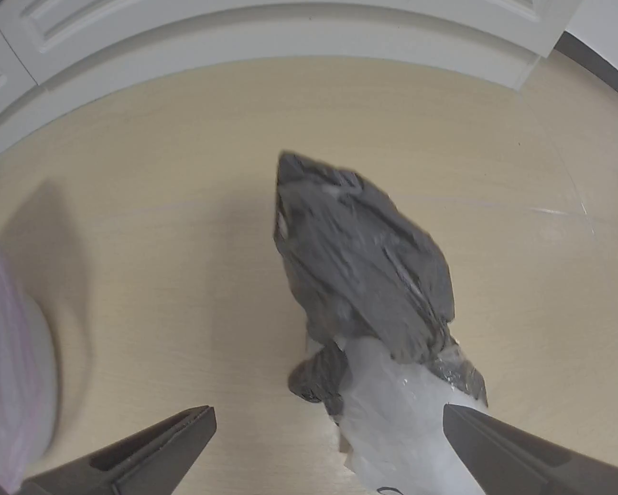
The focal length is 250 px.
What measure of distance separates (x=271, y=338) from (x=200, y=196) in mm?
140

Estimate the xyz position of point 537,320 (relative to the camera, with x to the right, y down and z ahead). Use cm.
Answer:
(20.5, 5.7, 16.3)

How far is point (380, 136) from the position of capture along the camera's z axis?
244 mm

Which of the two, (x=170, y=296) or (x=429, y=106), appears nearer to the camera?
(x=170, y=296)

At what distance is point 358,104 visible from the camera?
267 mm

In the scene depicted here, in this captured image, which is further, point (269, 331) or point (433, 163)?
point (433, 163)

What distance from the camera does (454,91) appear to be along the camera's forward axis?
296 mm

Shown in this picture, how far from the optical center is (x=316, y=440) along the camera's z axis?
0.435 feet

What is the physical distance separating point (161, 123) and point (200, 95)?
0.197 ft

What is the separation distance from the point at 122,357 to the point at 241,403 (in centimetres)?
10.5

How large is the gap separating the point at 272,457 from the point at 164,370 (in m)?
0.099

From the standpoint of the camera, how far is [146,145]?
0.248 m

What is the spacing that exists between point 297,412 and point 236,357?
0.056 metres

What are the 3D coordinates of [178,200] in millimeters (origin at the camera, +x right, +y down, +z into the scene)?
(-118, -45, 213)

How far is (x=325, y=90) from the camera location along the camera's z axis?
27.9 centimetres

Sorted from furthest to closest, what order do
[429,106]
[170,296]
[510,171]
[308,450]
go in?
[429,106]
[510,171]
[170,296]
[308,450]

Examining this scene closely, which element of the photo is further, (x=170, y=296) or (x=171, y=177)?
(x=171, y=177)

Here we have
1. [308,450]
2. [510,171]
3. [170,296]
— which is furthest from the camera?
[510,171]

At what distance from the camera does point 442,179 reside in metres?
0.222

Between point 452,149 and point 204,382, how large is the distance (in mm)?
318

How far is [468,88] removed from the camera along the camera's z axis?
0.998 ft

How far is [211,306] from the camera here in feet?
0.566

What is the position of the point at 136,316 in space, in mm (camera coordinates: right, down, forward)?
(-138, 50, 170)
